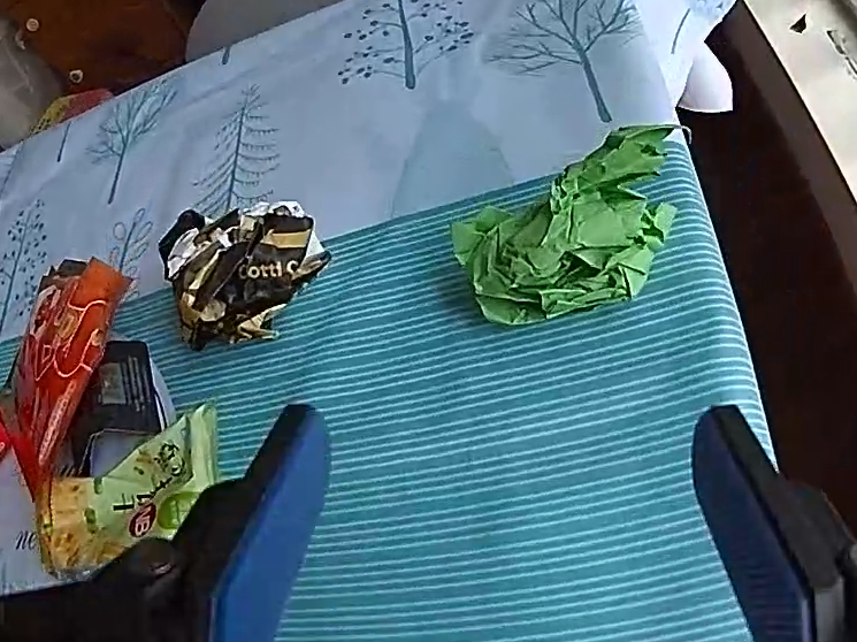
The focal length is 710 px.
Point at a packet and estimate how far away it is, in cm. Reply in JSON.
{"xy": [236, 267], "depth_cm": 27.2}
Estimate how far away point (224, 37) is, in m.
0.864
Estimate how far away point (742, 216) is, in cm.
97.5
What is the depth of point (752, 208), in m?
0.972
